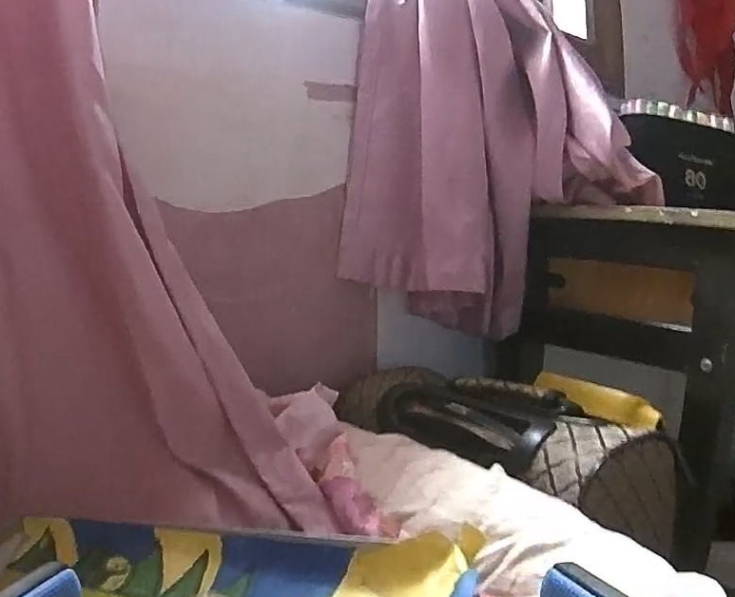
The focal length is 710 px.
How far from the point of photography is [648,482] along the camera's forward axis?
0.614 meters

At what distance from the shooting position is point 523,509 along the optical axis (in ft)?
1.599

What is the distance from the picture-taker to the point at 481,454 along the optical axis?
63.9cm

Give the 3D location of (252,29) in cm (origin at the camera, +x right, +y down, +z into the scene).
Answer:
(-12.5, -31.0, 76.7)

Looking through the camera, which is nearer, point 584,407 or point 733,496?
point 584,407

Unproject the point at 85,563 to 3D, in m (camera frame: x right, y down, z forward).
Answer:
(-0.217, 0.201, 0.490)

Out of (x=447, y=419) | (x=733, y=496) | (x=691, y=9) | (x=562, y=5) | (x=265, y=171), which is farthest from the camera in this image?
(x=733, y=496)

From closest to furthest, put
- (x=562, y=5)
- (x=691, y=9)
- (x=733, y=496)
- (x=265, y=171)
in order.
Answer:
(x=265, y=171)
(x=562, y=5)
(x=691, y=9)
(x=733, y=496)

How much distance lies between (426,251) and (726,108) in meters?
1.018

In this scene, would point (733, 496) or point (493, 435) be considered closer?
point (493, 435)

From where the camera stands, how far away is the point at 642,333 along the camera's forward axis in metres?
0.817

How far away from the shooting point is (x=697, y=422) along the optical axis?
73.9 cm

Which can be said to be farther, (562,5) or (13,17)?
(562,5)

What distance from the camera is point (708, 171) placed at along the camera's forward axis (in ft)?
2.967

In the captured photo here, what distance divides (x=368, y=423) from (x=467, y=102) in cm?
39.9

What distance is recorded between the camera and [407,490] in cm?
55.4

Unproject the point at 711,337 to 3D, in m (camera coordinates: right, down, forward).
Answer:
(0.387, 0.032, 0.734)

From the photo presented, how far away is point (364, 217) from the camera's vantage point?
33.43 inches

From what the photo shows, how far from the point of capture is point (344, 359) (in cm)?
87.2

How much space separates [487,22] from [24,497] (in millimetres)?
753

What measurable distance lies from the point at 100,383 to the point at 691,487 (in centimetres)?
59.4

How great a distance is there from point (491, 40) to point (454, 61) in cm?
6.3

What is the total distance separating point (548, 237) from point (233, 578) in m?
0.625
